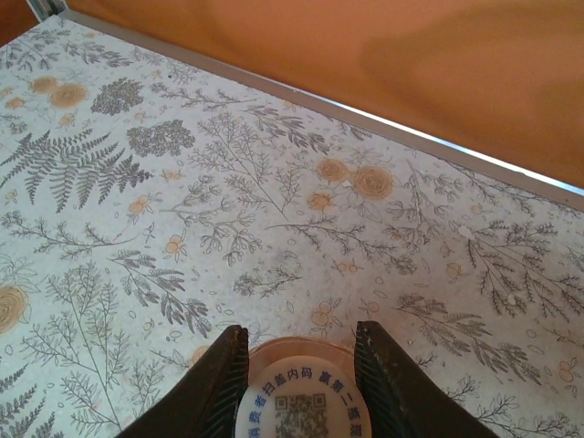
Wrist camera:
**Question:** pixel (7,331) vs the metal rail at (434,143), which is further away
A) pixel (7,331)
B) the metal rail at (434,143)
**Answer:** B

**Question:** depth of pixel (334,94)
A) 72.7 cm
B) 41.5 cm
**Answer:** B

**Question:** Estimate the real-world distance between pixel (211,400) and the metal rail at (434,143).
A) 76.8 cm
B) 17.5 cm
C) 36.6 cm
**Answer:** C

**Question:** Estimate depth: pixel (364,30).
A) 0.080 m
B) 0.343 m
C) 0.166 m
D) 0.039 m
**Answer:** B

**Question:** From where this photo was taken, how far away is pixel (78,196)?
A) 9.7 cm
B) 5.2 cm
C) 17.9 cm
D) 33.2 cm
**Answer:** D

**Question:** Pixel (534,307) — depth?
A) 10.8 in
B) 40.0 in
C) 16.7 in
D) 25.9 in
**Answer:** A

